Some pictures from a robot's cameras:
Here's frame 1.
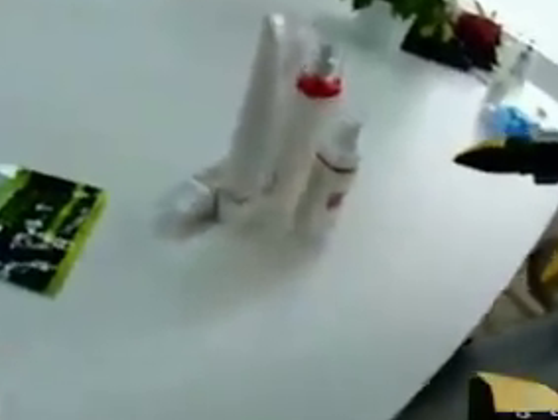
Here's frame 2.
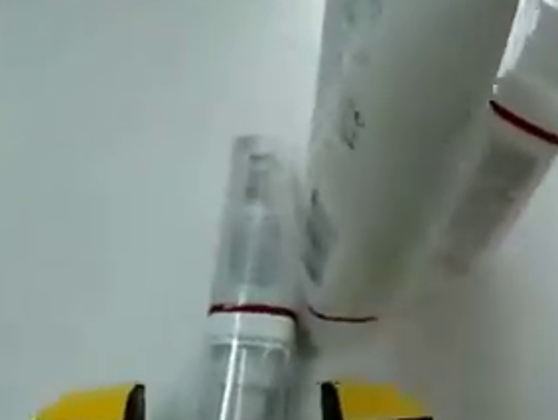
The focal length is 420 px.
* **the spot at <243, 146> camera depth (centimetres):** 21.1
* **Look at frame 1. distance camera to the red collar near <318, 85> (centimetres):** 31.5
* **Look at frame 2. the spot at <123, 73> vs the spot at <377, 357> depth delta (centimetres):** 10.9
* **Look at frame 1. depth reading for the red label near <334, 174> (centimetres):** 31.5
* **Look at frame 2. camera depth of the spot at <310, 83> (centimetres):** 25.5
